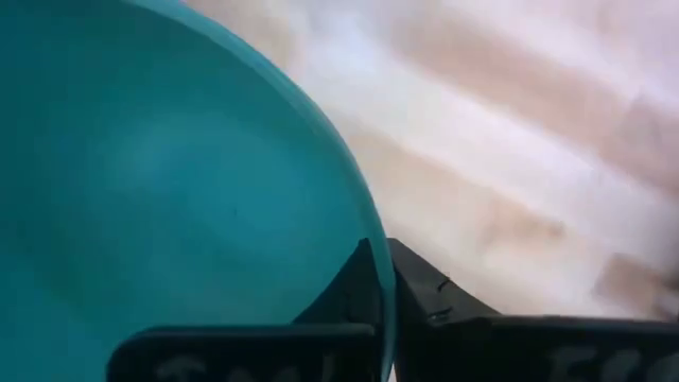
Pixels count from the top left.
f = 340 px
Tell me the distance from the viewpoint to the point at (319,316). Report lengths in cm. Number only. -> 6.0
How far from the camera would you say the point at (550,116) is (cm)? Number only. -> 20.5
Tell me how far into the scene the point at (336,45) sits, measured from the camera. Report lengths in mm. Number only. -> 205
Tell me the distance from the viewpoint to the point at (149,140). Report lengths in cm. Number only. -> 13.4
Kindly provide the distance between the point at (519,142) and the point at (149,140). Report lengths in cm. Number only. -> 19.9
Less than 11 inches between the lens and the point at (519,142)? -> yes
